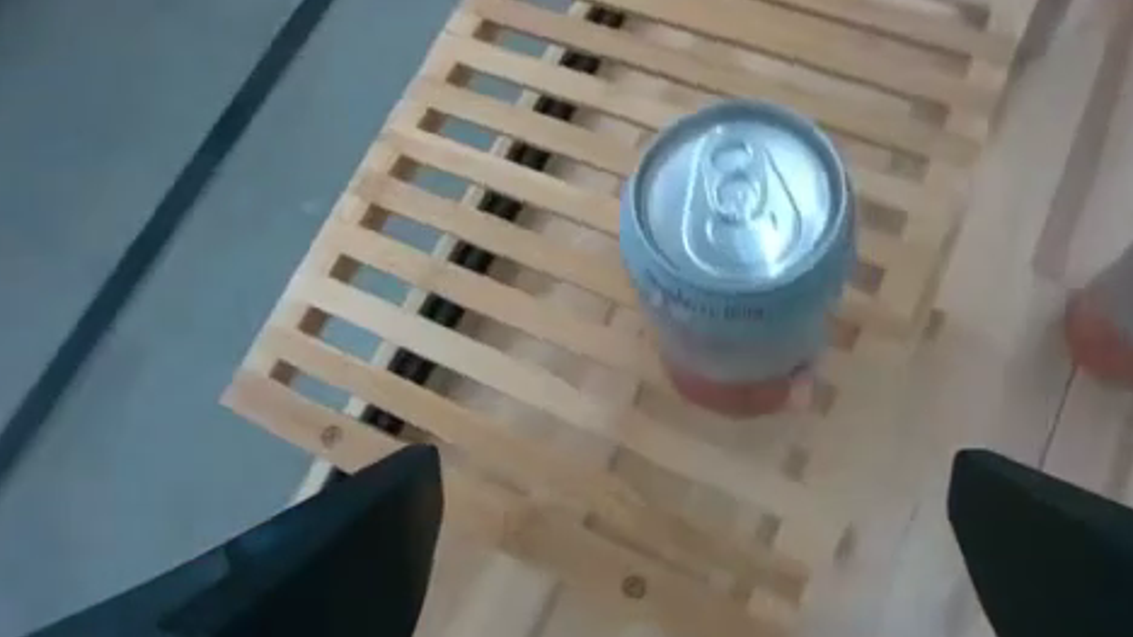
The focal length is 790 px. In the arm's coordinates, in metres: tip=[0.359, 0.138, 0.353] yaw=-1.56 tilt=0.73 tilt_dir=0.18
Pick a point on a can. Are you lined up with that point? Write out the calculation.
Can: pixel (739, 253)
Spot straight below the gripper: (735, 582)
Offset right in the picture ≈ 0.008 m
Offset up in the picture ≈ 0.069 m
Picture right, in the arm's axes = (cos(yaw), sin(yaw)) = (cos(-1.56), sin(-1.56)) = (0.011, -1.000)
Picture up, in the arm's axes = (-sin(yaw), cos(yaw)) = (1.000, 0.011)
Move = offset right × picture right + offset up × picture up = 0.008 × (0.011, -1.000) + 0.069 × (1.000, 0.011) = (0.069, -0.007) m
Goal = tip + move = (0.359, 0.138) + (0.069, -0.007) = (0.428, 0.131) m
Distance to move = √(0.069² + (-0.007)²) = 0.069 m
Lined up (within 0.02 m)? 0.069 ≥ 0.02, so no
